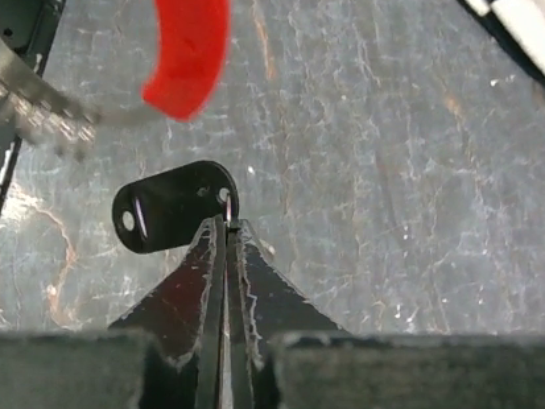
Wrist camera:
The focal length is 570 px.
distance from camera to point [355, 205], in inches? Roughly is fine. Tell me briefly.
Seen from the camera, point [355, 205] lies at a depth of 17 in.
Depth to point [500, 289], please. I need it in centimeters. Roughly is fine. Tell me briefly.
The z-distance from the camera to point [500, 289] is 47 cm.
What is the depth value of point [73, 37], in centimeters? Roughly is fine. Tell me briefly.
The z-distance from the camera to point [73, 37] is 40 cm.
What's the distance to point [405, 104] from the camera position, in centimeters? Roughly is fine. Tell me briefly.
In camera coordinates, point [405, 104] has a depth of 49 cm.
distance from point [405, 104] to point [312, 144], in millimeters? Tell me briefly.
The vector from point [405, 104] to point [312, 144] has a length of 99 mm.
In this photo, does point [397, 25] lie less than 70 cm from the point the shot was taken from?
Yep.
